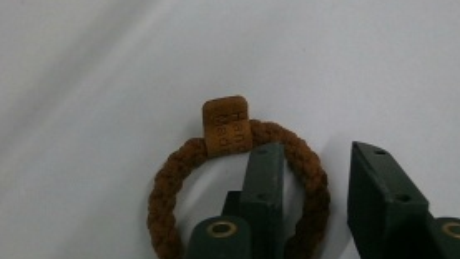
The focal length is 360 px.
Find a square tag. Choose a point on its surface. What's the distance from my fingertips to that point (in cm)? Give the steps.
Where the fingertips would meet: pixel (316, 173), depth: about 11.4 cm
Square tag: pixel (226, 127), depth: about 11.4 cm
Ahead = object depth - fingertip depth = 11.4 - 11.4 = 0.0 cm
Right of the fingertips: about -2.8 cm
Down from the fingertips: about -1.5 cm
Distance = sqrt(ahead^2 + right^2 + down^2) = sqrt(0.0^2 + (-2.8)^2 + (-1.5)^2) = 3.2 cm
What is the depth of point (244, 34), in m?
0.13
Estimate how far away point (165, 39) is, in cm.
13.0
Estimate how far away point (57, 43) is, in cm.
12.5
